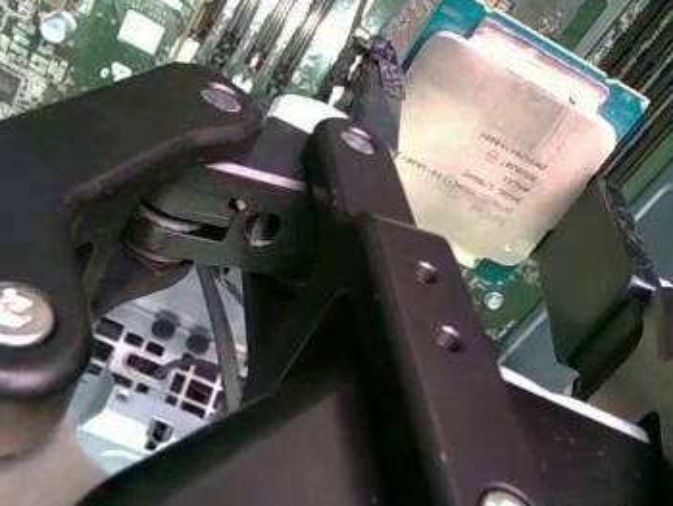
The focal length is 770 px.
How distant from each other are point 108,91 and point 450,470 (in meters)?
0.065

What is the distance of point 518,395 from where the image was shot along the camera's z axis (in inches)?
3.51

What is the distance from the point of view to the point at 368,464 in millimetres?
72

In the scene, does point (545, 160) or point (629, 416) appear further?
point (545, 160)

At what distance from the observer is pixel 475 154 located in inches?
5.86

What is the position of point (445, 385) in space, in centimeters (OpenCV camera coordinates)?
(1.1, 1.3, 7.4)

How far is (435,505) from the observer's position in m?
0.063

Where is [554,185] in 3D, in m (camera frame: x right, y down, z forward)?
(0.045, -0.014, 0.152)

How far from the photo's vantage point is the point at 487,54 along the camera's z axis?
13.8cm

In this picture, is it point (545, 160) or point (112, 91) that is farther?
point (545, 160)

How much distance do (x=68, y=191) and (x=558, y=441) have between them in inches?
2.36

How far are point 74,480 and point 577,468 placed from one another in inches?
2.02

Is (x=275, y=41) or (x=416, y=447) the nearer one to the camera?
(x=416, y=447)

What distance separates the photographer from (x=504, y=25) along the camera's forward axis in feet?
0.465

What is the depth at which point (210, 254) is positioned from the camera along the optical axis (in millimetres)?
110

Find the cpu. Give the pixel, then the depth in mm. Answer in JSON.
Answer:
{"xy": [508, 147], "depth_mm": 147}

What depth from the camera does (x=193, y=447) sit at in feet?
0.223

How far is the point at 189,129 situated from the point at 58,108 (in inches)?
0.62
